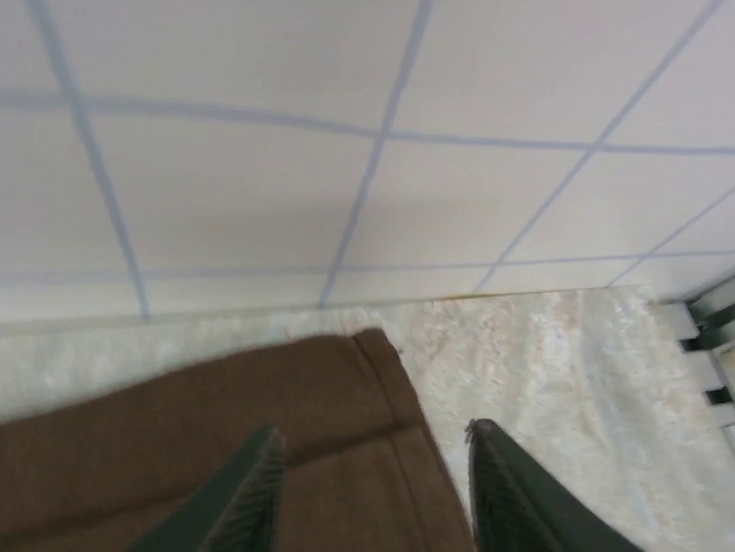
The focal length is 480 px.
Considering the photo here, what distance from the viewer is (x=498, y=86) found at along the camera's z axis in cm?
11.7

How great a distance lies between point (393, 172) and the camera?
140 mm

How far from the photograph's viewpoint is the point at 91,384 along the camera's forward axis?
0.179 meters

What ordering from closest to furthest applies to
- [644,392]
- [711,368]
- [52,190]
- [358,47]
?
[358,47] < [52,190] < [644,392] < [711,368]

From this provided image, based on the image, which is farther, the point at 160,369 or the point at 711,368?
the point at 711,368

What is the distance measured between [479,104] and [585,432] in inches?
6.23

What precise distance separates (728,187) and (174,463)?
229mm

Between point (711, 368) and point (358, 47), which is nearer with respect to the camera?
point (358, 47)

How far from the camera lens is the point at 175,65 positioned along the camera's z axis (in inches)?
3.84

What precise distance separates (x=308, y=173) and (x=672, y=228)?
0.162 m

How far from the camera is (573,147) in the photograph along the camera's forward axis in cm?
14.2

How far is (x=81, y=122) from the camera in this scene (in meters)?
0.106

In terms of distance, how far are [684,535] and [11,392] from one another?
0.890ft

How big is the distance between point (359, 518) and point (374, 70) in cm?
15.0

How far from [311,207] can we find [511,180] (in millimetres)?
65

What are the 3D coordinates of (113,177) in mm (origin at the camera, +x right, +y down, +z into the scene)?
(-66, -26, 123)

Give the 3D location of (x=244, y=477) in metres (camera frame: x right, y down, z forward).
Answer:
(-0.019, 0.031, 0.073)

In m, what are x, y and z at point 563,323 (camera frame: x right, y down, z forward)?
(0.097, 0.024, 0.233)

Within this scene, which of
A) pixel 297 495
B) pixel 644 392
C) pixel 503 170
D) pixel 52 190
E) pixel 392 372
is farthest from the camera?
pixel 644 392

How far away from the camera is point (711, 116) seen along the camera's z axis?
0.458 feet

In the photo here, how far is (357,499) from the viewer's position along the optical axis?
176 millimetres

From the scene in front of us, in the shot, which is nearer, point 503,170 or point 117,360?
point 503,170

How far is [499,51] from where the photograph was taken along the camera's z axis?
10.7 centimetres
